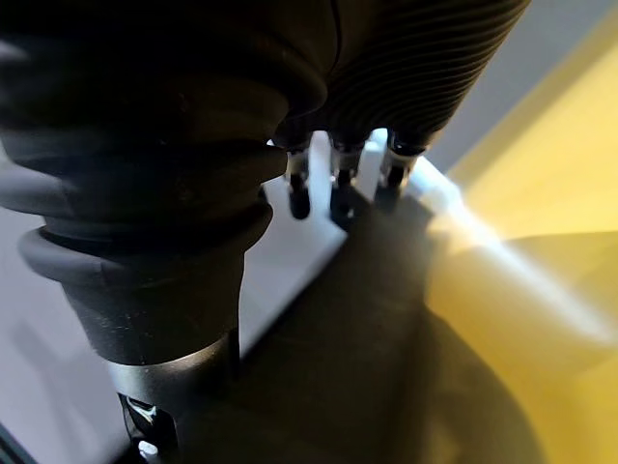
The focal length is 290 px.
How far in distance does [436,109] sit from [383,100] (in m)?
0.01

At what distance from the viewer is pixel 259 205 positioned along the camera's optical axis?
0.06 metres

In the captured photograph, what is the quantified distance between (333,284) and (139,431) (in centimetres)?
6.6

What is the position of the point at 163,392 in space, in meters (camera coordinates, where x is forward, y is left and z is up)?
(0.062, 0.029, -0.031)

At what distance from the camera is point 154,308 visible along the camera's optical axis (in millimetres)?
51

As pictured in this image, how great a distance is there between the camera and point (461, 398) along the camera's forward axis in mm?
128

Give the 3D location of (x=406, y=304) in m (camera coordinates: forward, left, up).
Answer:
(0.113, -0.040, -0.023)

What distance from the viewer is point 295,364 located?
0.255ft

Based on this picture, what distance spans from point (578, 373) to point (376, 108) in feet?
0.38

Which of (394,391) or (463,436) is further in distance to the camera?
(463,436)

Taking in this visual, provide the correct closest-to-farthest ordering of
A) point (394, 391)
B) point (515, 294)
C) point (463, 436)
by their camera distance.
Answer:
point (394, 391), point (463, 436), point (515, 294)

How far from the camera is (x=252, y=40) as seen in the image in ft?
0.12

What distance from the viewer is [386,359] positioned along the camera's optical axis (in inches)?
3.60

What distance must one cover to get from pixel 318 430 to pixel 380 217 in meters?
0.10

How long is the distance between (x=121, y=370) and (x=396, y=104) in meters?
0.08

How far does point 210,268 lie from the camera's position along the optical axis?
0.165 feet

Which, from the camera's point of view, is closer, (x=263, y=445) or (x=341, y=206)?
(x=263, y=445)

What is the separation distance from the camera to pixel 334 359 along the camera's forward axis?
84 mm

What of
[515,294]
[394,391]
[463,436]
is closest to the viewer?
[394,391]

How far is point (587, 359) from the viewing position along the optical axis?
10.2cm

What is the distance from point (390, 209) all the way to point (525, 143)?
0.483ft

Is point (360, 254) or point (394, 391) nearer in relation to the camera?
point (394, 391)

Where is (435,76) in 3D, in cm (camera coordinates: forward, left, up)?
(6.0, -2.8, 3.5)
